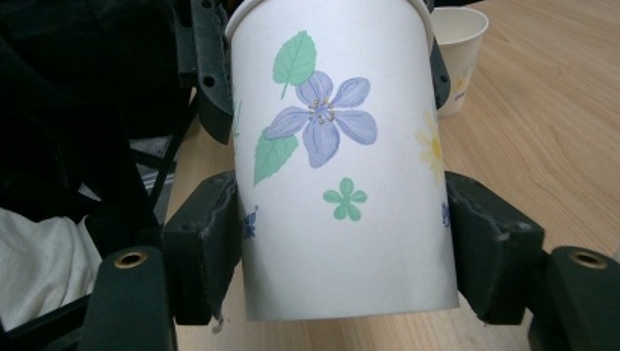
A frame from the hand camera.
**depth of point (322, 182)
Tell me briefly.**
About 0.071 m.

**depth of point (272, 238)
Tell me briefly.**
About 0.073 m.

**depth of point (501, 180)
Tell me briefly.**
About 0.255 m.

